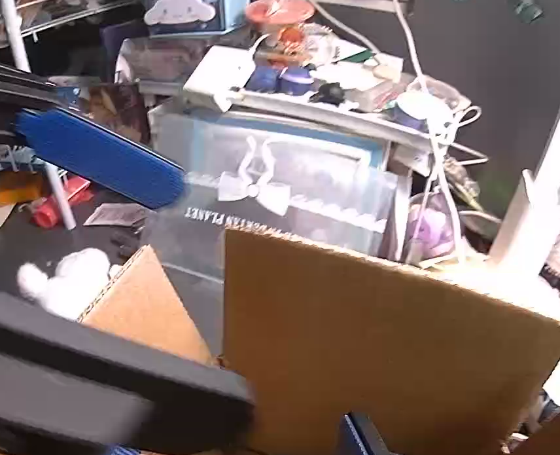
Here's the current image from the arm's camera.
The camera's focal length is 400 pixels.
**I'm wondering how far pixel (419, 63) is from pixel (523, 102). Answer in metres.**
0.131

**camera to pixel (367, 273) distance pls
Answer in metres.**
0.149

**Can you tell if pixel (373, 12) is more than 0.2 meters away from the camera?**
yes

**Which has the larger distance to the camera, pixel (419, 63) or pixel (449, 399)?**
pixel (419, 63)

